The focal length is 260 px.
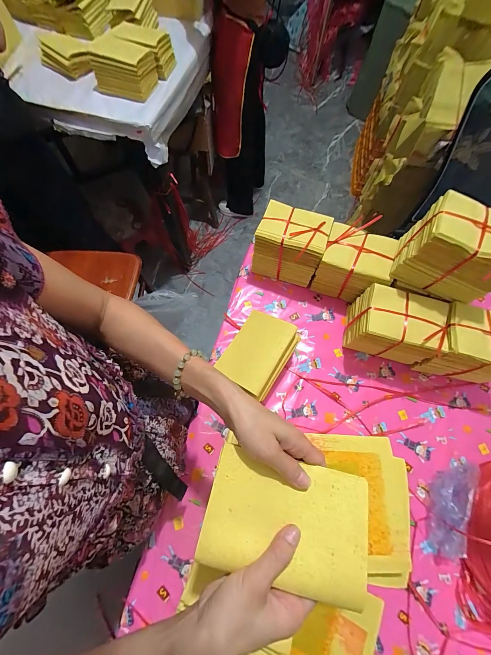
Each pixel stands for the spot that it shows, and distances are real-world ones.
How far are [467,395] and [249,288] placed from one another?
58.9 centimetres

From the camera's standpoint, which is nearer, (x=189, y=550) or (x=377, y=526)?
(x=377, y=526)

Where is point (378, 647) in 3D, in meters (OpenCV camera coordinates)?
(0.234, 0.564, 0.465)

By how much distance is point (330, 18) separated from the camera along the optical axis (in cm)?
175.0

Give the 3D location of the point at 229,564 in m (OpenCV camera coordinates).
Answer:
(-0.016, 0.228, 0.254)

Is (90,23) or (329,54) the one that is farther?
(329,54)

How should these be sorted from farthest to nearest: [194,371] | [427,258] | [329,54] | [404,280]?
[329,54] → [404,280] → [427,258] → [194,371]

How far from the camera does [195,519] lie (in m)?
0.52

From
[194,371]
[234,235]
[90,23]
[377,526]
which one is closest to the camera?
[194,371]

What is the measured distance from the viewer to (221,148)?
135.4cm

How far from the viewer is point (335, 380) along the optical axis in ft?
2.08

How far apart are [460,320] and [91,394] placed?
65.1 cm

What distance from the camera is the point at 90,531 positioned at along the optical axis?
0.26 metres

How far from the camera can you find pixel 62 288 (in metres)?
0.28

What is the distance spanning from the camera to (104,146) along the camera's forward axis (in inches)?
54.04

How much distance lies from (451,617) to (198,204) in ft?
6.18

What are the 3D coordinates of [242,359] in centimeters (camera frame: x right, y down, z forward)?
(-0.7, 6.5, 53.5)

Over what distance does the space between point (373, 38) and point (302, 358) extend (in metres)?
2.25

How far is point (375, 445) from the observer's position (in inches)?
15.47

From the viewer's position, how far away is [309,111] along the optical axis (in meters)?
2.06

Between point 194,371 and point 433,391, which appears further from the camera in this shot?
point 433,391

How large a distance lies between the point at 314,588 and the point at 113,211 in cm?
173.5

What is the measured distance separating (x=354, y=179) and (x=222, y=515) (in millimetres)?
1967
